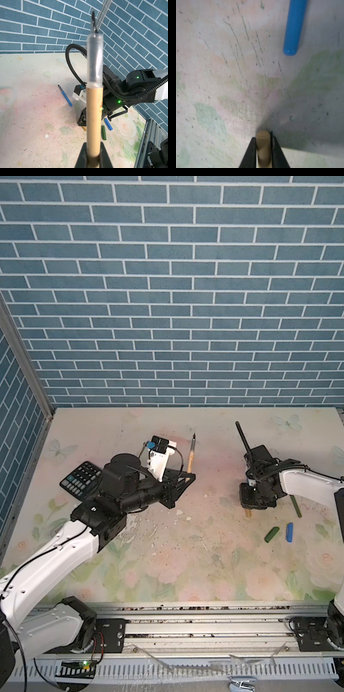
Is the gold-brown pen at (94, 113) farther from the camera than the spot at pixel (123, 32), or is it the other way around? Answer in a sentence. In this photo, of the gold-brown pen at (94, 113) and the spot at pixel (123, 32), the more distant one is the spot at pixel (123, 32).
Is the spot at pixel (147, 97) farther from the camera than the spot at pixel (120, 39), or is it the other way around? Answer in a sentence. In this photo, of the spot at pixel (147, 97) and the spot at pixel (120, 39), the more distant one is the spot at pixel (120, 39).
Is the spot at pixel (90, 57) farther from the camera than the spot at pixel (154, 129), or is it the other way around? Answer in a sentence. In this photo, of the spot at pixel (90, 57) and the spot at pixel (154, 129), the more distant one is the spot at pixel (154, 129).
Is the spot at pixel (0, 125) farther from the camera than the spot at pixel (149, 66), or is it the other way around? Answer in a sentence. In this photo, of the spot at pixel (0, 125) and the spot at pixel (149, 66), the more distant one is the spot at pixel (149, 66).
How far do you reckon the spot at pixel (154, 129) is from the gold-brown pen at (94, 113)? Answer in a sentence. The spot at pixel (154, 129) and the gold-brown pen at (94, 113) are 72.7 centimeters apart.
If I drew a straight line from the spot at pixel (149, 66) to the spot at pixel (147, 97), how long would it be? Answer in a sentence. The spot at pixel (149, 66) and the spot at pixel (147, 97) sit about 48.3 centimeters from each other.
